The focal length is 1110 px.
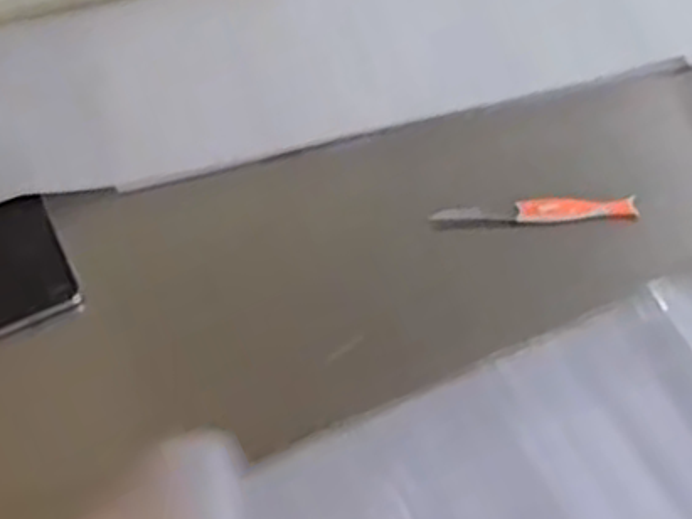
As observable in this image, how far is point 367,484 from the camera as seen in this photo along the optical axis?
2.221 feet

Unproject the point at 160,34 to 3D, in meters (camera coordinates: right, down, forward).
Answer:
(-0.156, -0.190, 0.935)

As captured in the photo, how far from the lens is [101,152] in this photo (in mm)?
861

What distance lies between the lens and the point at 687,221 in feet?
2.649

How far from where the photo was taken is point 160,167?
2.825 ft

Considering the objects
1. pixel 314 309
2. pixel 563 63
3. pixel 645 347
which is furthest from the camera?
pixel 563 63

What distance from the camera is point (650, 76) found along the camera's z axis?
87.3 centimetres

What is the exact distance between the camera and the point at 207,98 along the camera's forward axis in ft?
2.942

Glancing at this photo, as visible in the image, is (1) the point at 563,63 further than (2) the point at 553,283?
Yes

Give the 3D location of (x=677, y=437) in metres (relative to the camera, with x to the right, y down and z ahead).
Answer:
(0.204, 0.109, 0.687)

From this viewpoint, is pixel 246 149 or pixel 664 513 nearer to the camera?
pixel 664 513

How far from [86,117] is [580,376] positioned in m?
0.432

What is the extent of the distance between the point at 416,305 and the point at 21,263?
28.9 cm

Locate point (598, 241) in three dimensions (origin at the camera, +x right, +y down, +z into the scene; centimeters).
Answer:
(18.2, -1.3, 80.4)

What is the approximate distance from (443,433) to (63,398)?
0.265 metres

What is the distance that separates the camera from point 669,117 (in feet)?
2.787

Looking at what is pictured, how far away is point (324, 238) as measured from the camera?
825 millimetres

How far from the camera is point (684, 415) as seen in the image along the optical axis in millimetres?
698

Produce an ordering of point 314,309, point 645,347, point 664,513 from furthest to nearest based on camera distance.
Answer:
point 314,309 → point 645,347 → point 664,513

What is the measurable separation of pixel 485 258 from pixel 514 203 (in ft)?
0.165

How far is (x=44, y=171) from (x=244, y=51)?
197 millimetres

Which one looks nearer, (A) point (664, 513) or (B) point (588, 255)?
(A) point (664, 513)

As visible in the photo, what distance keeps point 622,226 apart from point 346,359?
8.74 inches
